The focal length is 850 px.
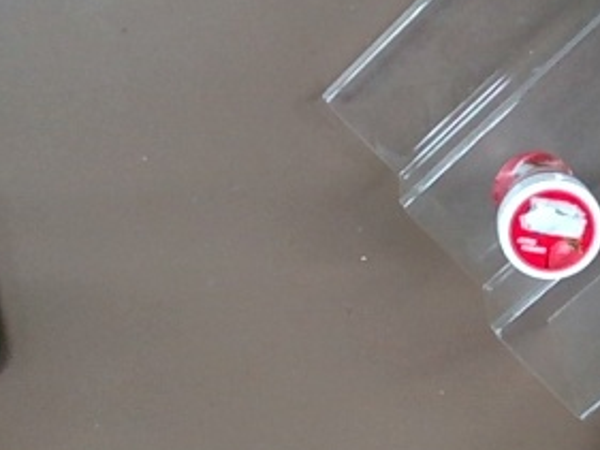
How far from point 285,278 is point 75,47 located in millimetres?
218

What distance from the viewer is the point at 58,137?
637 millimetres

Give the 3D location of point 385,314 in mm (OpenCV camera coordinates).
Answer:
(64, 67, 632)

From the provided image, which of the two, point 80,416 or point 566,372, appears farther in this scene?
point 80,416

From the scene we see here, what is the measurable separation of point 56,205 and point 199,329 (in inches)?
5.43

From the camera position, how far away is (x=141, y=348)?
676 mm

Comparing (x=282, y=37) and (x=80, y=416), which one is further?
(x=80, y=416)

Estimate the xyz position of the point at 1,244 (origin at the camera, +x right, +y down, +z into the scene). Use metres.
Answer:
(-0.219, 0.014, 0.671)

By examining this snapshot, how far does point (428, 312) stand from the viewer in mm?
626

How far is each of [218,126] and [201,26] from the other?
0.231ft

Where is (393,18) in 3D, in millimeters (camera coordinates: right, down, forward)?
(63, -140, 566)

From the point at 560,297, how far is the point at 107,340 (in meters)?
0.34

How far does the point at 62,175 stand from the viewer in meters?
0.65

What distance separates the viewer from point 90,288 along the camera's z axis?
0.67 meters

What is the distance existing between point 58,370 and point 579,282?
403mm

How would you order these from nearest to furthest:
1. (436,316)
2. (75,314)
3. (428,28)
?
(428,28)
(436,316)
(75,314)

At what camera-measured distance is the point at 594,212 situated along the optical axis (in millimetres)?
372

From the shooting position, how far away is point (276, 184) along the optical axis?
0.62 meters

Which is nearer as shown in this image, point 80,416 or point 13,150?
point 13,150

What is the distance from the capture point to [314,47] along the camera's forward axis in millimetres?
584

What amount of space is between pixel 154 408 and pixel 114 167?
194 mm

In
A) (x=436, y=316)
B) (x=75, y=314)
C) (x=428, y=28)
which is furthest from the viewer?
(x=75, y=314)

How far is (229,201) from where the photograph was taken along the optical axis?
62.7cm
